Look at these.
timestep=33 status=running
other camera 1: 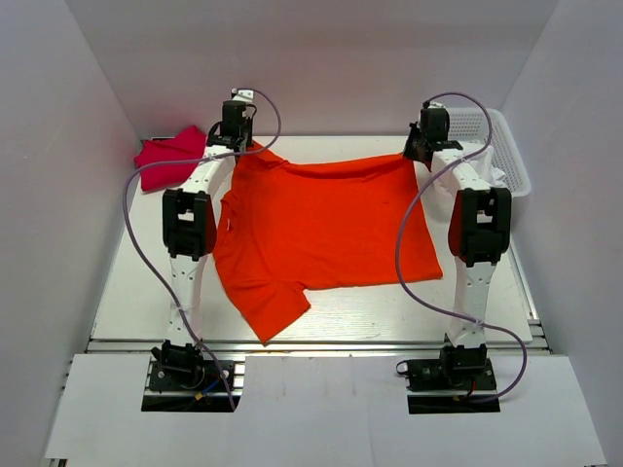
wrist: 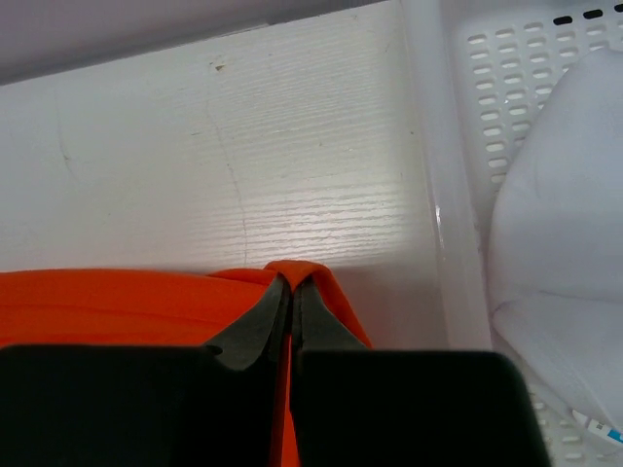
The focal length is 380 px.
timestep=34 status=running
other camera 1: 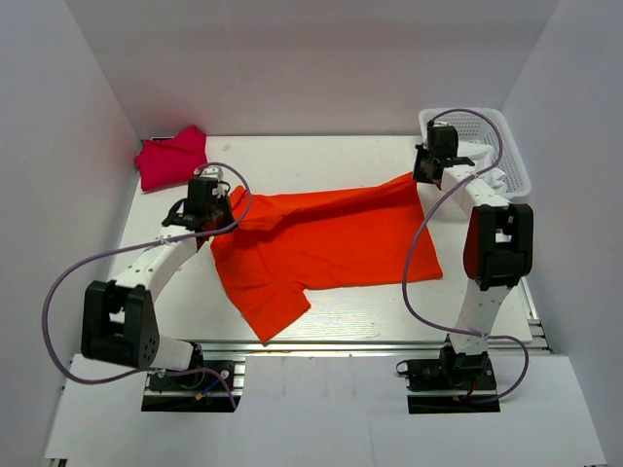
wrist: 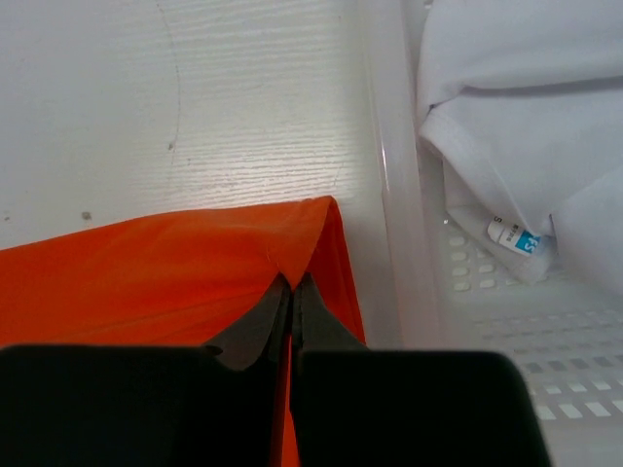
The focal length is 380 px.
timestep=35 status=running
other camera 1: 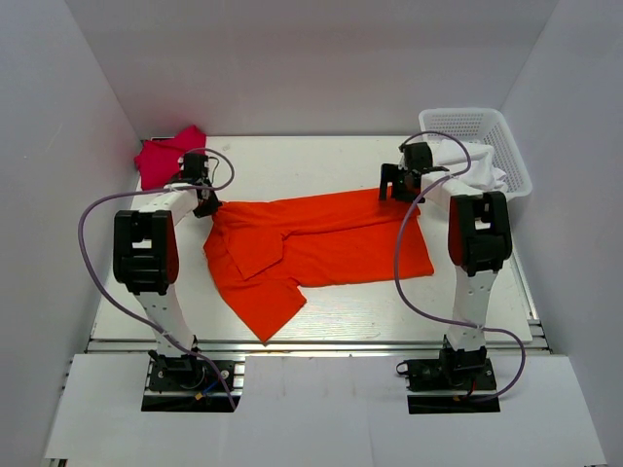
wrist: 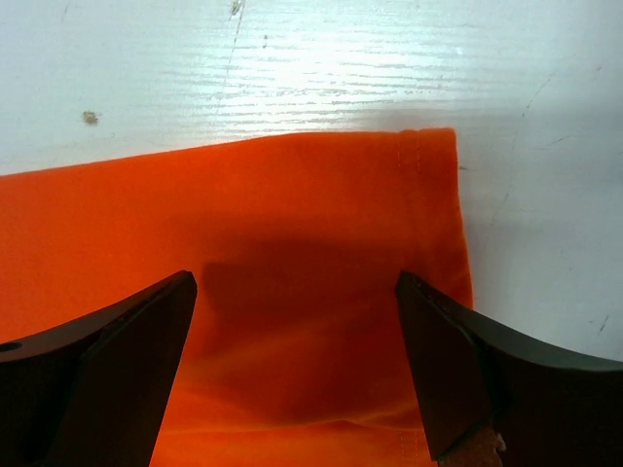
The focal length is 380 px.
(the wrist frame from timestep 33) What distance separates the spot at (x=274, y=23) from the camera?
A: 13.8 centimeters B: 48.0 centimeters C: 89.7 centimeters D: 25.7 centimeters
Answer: D: 25.7 centimeters
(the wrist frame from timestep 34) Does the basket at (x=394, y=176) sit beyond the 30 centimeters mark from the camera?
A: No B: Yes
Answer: A: No
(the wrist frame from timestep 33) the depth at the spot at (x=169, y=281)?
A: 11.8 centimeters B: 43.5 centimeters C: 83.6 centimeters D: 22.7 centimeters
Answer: D: 22.7 centimeters
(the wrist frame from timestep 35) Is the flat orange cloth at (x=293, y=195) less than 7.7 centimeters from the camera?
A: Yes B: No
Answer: B: No
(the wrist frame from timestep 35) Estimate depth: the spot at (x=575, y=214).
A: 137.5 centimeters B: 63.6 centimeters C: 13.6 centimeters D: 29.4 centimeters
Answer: C: 13.6 centimeters
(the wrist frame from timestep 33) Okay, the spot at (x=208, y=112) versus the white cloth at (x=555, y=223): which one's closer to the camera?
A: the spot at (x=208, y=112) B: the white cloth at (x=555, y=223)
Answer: B: the white cloth at (x=555, y=223)
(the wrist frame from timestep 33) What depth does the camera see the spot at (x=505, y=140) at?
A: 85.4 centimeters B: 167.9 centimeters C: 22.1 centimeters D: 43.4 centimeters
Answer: C: 22.1 centimeters
